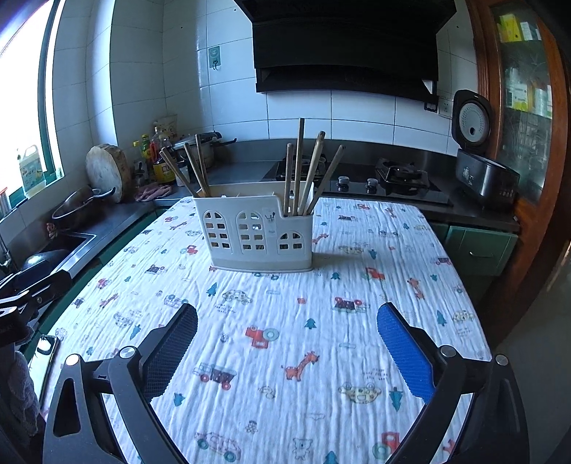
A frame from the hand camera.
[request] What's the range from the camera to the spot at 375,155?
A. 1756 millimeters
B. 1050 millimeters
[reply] B. 1050 millimeters
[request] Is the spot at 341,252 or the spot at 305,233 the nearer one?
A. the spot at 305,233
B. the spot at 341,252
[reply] A. the spot at 305,233
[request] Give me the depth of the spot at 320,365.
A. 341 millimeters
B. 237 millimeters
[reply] B. 237 millimeters
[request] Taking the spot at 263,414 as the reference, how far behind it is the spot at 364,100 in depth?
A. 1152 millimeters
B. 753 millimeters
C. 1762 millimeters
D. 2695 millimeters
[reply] B. 753 millimeters
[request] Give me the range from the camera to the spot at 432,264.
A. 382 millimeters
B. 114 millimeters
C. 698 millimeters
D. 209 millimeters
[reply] A. 382 millimeters
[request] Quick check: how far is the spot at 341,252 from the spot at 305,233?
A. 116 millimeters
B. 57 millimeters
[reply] A. 116 millimeters
